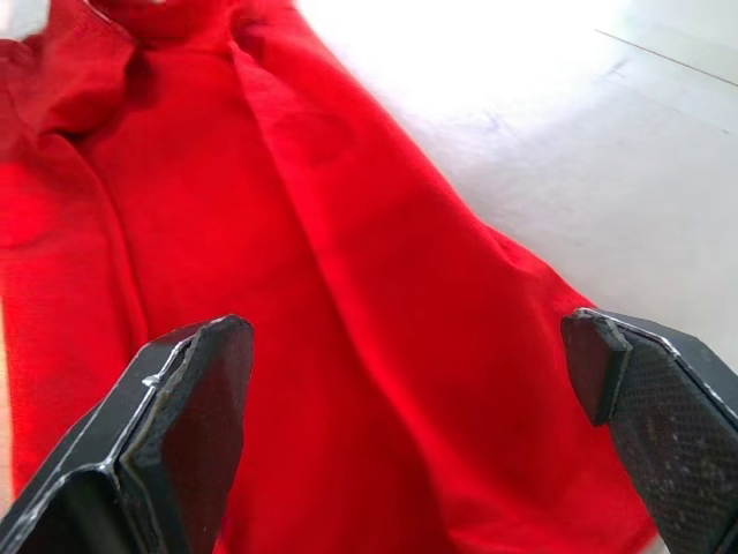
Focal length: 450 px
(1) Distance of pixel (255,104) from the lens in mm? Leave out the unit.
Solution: 219
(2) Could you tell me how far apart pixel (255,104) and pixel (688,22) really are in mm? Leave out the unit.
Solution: 233
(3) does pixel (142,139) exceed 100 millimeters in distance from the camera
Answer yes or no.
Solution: Yes.
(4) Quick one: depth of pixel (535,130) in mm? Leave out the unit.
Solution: 209
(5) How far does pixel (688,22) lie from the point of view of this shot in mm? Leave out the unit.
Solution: 238
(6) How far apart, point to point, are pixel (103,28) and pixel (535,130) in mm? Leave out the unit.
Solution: 243
